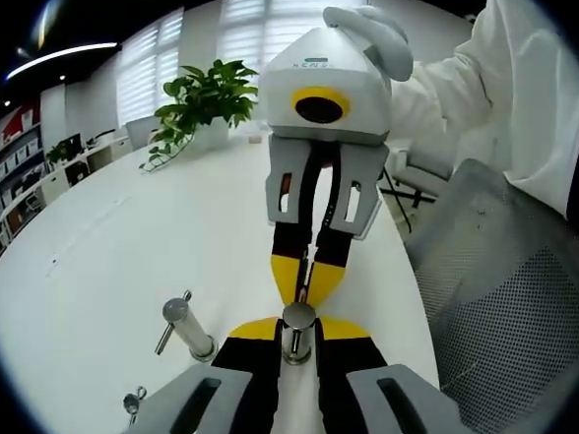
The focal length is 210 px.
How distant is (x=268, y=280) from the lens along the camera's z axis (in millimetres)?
217

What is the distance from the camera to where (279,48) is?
69.38 inches

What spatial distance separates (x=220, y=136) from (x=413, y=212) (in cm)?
184.1

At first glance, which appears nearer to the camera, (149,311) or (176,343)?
(176,343)

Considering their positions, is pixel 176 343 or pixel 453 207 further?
pixel 453 207

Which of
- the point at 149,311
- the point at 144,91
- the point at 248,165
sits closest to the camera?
the point at 149,311

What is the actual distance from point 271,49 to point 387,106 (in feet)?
8.233

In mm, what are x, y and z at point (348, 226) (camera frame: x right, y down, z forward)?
(37, 6, 127)

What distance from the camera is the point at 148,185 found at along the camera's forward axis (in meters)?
0.453

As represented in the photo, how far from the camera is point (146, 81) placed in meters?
2.214

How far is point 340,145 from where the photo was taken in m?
0.129

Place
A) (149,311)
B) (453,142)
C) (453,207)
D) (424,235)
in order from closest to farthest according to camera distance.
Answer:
(149,311)
(453,207)
(424,235)
(453,142)

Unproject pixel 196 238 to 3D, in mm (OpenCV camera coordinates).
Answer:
(-133, 30, 276)

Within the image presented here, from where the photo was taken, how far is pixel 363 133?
10.6 centimetres

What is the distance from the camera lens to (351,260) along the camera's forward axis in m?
0.247

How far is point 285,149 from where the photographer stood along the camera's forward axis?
0.450ft

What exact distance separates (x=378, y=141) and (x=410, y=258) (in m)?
0.221

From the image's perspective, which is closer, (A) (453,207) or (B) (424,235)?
(A) (453,207)

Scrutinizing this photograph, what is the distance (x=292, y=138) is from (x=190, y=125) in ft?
2.050

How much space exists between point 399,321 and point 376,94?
197mm

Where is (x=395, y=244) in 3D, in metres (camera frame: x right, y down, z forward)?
(0.154, 0.039, 0.273)

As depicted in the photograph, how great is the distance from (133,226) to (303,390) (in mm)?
357

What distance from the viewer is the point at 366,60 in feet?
0.221
